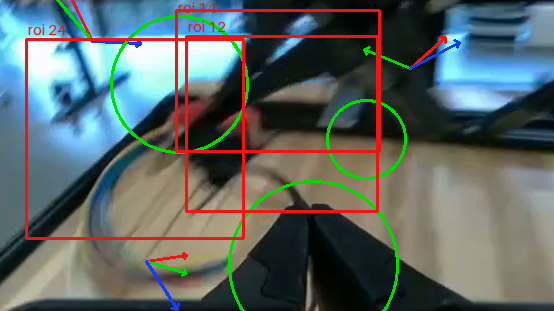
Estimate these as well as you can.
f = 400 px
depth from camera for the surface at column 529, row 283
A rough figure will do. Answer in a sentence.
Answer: The camera is separated from the surface at column 529, row 283 by 369 mm.
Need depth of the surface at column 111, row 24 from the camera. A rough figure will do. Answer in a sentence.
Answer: The estimated depth of the surface at column 111, row 24 from the camera is 3883 mm.
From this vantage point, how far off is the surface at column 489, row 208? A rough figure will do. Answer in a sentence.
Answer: The estimated depth of the surface at column 489, row 208 from the camera is 456 mm.
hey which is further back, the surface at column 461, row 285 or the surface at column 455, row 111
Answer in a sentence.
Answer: Between the surface at column 461, row 285 and the surface at column 455, row 111, the more distant from the lens is the surface at column 455, row 111.
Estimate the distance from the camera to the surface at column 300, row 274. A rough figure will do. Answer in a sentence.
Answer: The surface at column 300, row 274 lies at roughly 66 mm from the camera.
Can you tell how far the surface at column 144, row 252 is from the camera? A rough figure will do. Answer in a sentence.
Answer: The camera is separated from the surface at column 144, row 252 by 444 mm.
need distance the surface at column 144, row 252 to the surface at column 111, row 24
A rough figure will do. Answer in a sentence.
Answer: Measured in 3D, the distance from the surface at column 144, row 252 to the surface at column 111, row 24 is 4010 mm.
